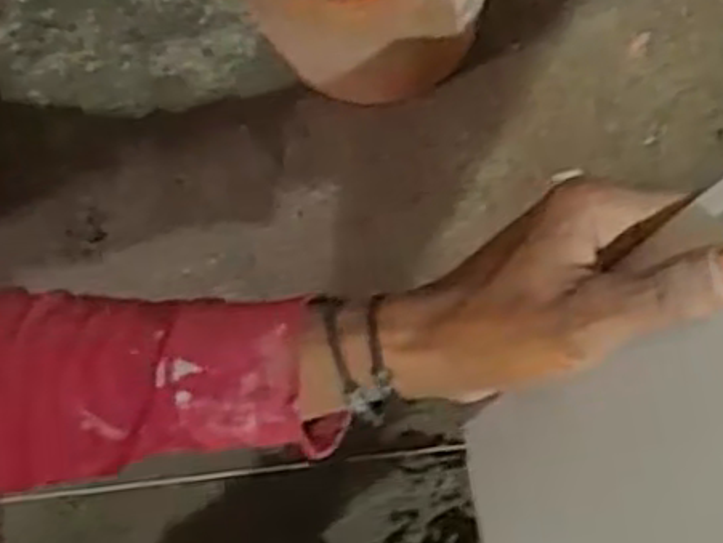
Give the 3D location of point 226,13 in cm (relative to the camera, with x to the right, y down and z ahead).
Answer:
(-11.0, -21.3, 84.4)

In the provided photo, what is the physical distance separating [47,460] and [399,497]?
0.251 m

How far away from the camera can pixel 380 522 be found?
2.037 ft

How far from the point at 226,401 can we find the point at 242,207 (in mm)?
369

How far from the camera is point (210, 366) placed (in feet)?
1.317

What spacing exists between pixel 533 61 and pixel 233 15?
254mm

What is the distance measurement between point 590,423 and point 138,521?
37.0 cm

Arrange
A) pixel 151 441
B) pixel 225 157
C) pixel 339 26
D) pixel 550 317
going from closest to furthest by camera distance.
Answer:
pixel 550 317
pixel 151 441
pixel 339 26
pixel 225 157

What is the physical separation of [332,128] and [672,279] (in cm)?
46.2

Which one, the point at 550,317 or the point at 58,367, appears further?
the point at 58,367

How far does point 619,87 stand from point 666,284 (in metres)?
0.451

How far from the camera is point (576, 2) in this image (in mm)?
781

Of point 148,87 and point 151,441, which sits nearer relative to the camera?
point 151,441

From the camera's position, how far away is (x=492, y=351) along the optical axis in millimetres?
367

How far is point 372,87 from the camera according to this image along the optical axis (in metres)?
0.805

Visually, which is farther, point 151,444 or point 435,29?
point 435,29

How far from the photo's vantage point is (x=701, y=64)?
0.738 m

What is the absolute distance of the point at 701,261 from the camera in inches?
12.92

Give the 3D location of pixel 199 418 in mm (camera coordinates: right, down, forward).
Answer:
(-62, 57, 405)

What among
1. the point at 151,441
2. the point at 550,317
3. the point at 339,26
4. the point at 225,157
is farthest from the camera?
the point at 225,157

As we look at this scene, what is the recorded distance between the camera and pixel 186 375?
1.318ft

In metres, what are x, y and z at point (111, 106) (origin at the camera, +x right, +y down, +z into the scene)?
(-0.190, -0.128, 0.800)

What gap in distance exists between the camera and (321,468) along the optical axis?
2.112 ft
